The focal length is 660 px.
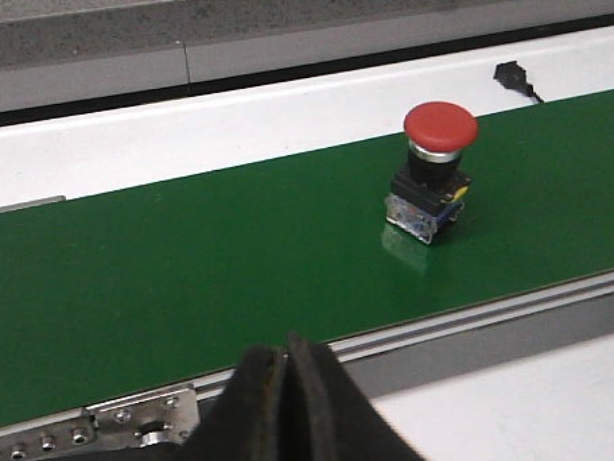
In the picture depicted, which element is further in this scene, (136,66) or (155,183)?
(136,66)

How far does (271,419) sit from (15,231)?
0.356m

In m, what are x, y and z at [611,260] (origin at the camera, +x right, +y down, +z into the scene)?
(0.176, 0.018, 0.394)

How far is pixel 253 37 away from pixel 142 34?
0.097 meters

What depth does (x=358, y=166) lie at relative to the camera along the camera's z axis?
1.461ft

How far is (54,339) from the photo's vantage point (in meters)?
0.347

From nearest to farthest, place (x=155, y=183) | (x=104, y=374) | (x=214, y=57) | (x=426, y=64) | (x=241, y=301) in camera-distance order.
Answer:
(x=104, y=374) → (x=241, y=301) → (x=155, y=183) → (x=214, y=57) → (x=426, y=64)

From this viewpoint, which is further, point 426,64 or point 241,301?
point 426,64

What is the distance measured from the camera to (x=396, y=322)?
0.360 m

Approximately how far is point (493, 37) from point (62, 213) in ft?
1.515

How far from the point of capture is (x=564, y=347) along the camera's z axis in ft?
1.423

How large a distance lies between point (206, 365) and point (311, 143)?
0.279 metres

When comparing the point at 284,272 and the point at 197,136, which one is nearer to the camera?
the point at 284,272

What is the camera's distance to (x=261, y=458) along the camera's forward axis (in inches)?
2.97

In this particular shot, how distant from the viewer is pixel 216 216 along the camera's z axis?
411 millimetres

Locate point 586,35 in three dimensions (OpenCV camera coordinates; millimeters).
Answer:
(278, -194, 683)

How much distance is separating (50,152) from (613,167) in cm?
42.9

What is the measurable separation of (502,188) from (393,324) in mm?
132

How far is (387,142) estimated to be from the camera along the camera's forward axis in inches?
18.21

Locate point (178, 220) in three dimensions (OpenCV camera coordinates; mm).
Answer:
(-80, -6, 407)

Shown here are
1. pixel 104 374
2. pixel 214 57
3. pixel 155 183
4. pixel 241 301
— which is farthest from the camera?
pixel 214 57

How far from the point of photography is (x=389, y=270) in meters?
0.384

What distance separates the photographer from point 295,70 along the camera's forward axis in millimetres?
631
